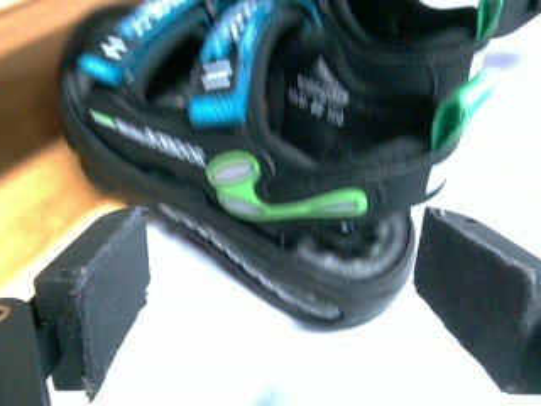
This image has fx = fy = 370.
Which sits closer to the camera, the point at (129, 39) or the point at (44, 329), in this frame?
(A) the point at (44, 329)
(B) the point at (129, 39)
A
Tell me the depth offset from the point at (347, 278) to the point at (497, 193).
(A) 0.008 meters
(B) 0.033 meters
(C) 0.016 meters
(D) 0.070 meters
D
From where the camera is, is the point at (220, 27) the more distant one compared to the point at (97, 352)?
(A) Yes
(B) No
A
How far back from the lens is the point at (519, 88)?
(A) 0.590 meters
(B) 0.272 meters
B
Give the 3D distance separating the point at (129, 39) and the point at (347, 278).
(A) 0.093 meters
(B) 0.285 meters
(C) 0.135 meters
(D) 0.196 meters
C
